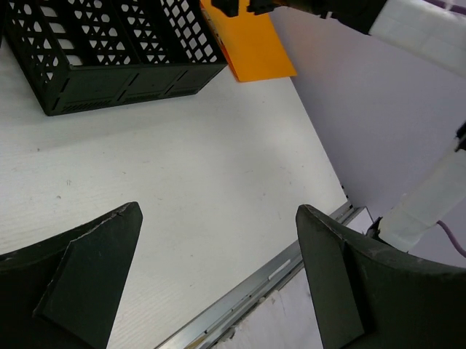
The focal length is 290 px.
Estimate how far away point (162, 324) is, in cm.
32.4
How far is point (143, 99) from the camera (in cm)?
41.2
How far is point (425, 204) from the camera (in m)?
0.440
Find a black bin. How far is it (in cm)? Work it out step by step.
Position in the image: (89, 54)
Endpoints: (16, 57), (223, 57)
Apparent span = 223 - 16 = 207 px
Real span ≈ 27.0 cm
Distance = focal length · real span / apparent span = 290 · 27.0 / 207 = 37.8 cm
